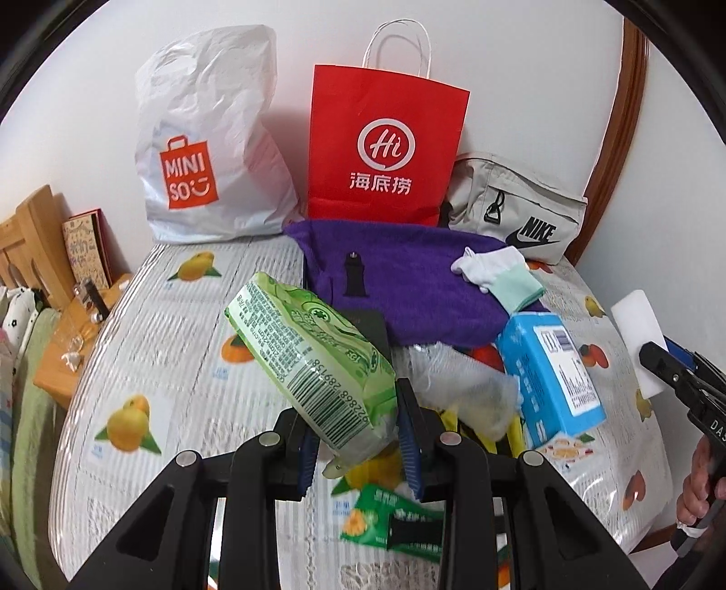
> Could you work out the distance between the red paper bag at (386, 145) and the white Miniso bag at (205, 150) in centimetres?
25cm
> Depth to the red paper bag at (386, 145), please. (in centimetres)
36cm
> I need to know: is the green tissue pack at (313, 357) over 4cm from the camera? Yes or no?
yes
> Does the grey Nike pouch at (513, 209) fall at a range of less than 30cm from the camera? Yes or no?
no
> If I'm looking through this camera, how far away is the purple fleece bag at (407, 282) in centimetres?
38cm
